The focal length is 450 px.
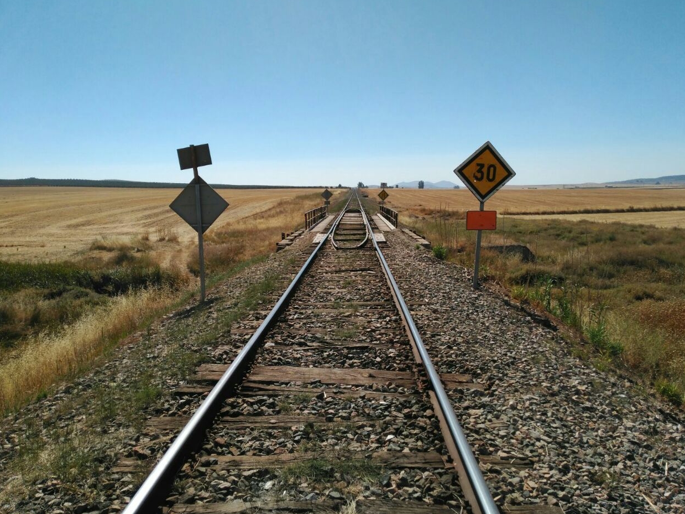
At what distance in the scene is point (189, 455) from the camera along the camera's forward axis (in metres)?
3.15

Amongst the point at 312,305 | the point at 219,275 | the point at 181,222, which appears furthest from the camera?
the point at 181,222

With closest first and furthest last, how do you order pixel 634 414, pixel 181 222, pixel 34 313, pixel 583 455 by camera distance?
pixel 583 455
pixel 634 414
pixel 34 313
pixel 181 222

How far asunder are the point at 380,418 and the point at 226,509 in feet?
4.79

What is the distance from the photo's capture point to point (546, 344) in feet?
18.2

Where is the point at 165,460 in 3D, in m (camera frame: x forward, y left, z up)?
(2.89, 1.13, -1.29)

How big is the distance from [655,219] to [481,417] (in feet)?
157

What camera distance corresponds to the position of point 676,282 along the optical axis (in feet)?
45.2

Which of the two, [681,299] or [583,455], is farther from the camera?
[681,299]

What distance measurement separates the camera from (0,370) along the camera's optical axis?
661 cm

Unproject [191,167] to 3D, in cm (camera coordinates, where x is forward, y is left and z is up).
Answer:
(852, 283, 167)

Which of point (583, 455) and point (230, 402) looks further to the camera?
point (230, 402)

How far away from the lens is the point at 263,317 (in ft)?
21.7

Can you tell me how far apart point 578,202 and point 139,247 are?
2660 inches

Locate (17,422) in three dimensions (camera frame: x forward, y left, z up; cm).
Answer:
(393, 280, -143)

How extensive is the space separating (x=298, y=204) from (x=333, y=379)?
4928 cm

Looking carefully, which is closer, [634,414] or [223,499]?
[223,499]

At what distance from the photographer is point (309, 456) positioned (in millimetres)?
3117

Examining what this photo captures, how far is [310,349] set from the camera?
5.26 metres

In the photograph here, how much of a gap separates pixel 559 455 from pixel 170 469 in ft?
8.62

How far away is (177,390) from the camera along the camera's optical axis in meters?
4.23

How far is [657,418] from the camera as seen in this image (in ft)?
12.3

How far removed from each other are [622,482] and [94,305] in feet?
38.7
